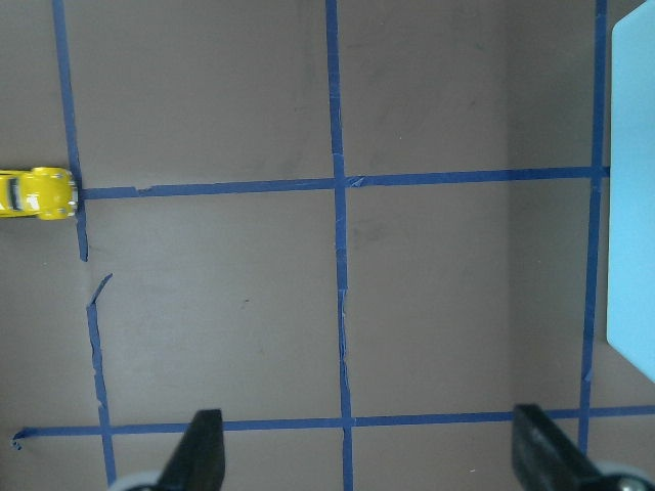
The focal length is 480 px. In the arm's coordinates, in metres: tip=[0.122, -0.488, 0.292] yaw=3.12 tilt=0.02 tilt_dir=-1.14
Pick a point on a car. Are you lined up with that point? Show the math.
Car: pixel (42, 191)
Going straight down, the gripper lands at: (346, 277)
Gap right in the picture ≈ -0.270 m
Gap up in the picture ≈ 0.086 m
Picture right, in the arm's axes = (cos(yaw), sin(yaw)) = (cos(3.12), sin(3.12)) = (-1.000, 0.022)
Picture up, in the arm's axes = (-sin(yaw), cos(yaw)) = (-0.022, -1.000)
Move = gap right × picture right + gap up × picture up = -0.270 × (-1.000, 0.022) + 0.086 × (-0.022, -1.000) = (0.268, -0.092) m
Target = tip + move = (0.122, -0.488) + (0.268, -0.092) = (0.390, -0.580) m
Length of the move = √(0.268² + (-0.092)²) = 0.283 m
Lined up (within 0.02 m)? 0.283 ≥ 0.02, so no
